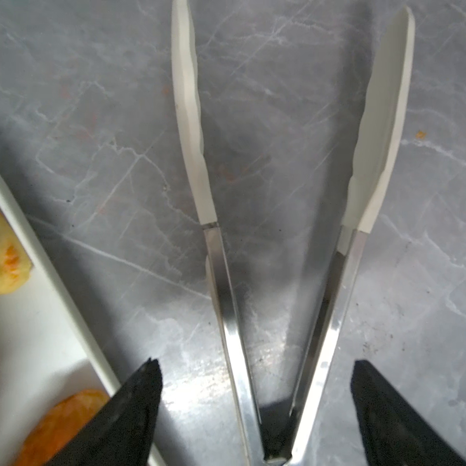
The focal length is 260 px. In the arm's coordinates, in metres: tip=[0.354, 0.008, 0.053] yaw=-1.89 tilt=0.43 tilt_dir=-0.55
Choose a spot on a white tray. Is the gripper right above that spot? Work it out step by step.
White tray: pixel (26, 356)
Spot straight below the gripper: (244, 327)
Error right in the picture ≈ -0.099 m
Error up in the picture ≈ -0.006 m
Picture right, in the arm's axes = (cos(yaw), sin(yaw)) = (cos(-1.89), sin(-1.89)) = (-0.314, -0.949)
Picture up, in the arm's axes = (-sin(yaw), cos(yaw)) = (0.949, -0.314)
Move = error right · picture right + error up · picture up = -0.099 · (-0.314, -0.949) + (-0.006) · (0.949, -0.314) = (0.025, 0.096) m
Target = tip + move = (0.354, 0.008) + (0.025, 0.096) = (0.379, 0.104) m
Distance to move = √(0.025² + 0.096²) = 0.099 m
Lined up (within 0.02 m)? 0.099 ≥ 0.02, so no
